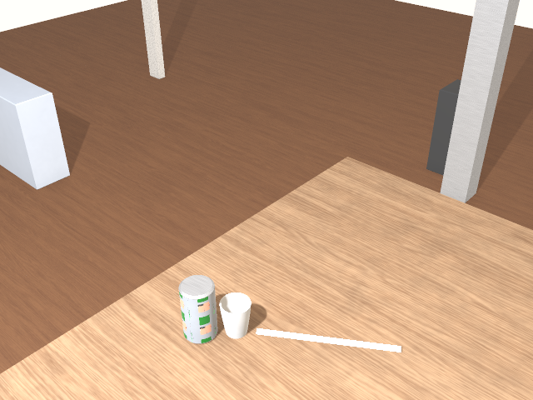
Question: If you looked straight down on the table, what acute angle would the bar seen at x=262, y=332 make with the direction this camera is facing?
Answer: roughly 80°

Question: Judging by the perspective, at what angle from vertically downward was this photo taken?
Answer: roughly 57°

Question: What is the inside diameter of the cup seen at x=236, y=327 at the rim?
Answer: roughly 5.4 centimetres

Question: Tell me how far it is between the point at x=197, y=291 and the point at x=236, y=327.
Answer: roughly 11.2 centimetres

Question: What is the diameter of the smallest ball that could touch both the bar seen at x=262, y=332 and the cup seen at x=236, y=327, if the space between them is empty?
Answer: roughly 1.8 centimetres

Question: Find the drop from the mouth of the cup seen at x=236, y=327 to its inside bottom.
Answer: roughly 6.4 centimetres

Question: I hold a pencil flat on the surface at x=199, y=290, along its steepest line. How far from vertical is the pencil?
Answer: roughly 89°

